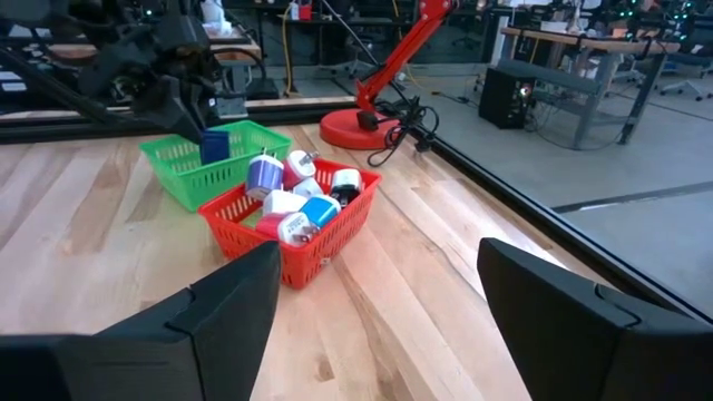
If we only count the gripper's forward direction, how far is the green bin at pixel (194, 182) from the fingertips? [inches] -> Close to 10.7 in.
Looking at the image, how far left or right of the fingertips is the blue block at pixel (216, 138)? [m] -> Best guess: 0.181 m to the left.
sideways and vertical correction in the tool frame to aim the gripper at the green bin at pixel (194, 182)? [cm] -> You'd move 18.4 cm to the left and 6.2 cm down.
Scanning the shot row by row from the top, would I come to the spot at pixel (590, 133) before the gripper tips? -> Yes.
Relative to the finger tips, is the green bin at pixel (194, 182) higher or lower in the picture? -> The green bin at pixel (194, 182) is higher in the picture.
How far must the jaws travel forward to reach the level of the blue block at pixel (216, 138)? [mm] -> Approximately 343 mm.
